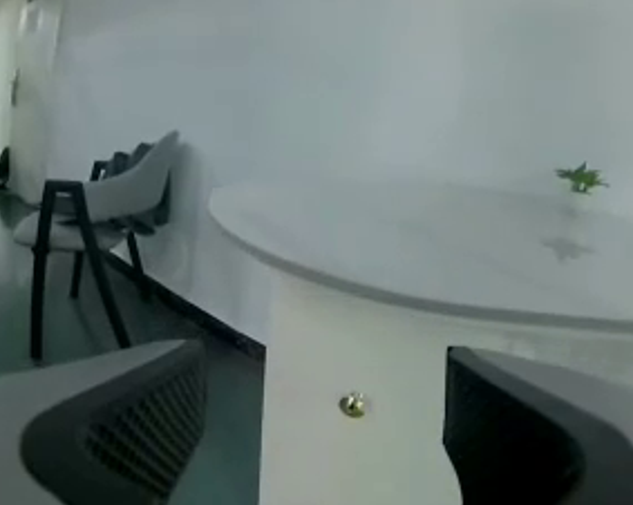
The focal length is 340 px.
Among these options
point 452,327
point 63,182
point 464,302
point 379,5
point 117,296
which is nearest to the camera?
point 464,302

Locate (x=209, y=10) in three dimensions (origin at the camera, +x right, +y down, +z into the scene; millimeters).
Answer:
(-383, -820, 947)

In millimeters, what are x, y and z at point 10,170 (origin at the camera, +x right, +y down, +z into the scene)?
(-2880, -625, 2489)

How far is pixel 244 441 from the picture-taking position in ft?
2.950

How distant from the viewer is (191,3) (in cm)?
98.2

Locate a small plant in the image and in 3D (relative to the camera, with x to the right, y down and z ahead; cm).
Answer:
(582, 179), at (49.3, -11.5, 51.7)

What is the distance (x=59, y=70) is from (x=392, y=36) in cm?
219.8

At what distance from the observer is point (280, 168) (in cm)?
94.0

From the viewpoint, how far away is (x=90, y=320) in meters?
1.212

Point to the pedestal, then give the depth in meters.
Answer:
(356, 445), 0.351 meters

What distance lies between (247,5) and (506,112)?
0.831m

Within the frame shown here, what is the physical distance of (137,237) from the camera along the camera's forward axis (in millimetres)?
1438

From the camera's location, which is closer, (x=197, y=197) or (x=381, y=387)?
(x=381, y=387)

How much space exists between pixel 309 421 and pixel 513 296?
27.2 centimetres

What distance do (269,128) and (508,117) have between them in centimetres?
63.7

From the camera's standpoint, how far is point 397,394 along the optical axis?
314 millimetres

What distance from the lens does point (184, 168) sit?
1.164 meters

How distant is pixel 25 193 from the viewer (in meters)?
2.303

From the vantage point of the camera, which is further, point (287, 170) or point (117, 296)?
point (117, 296)
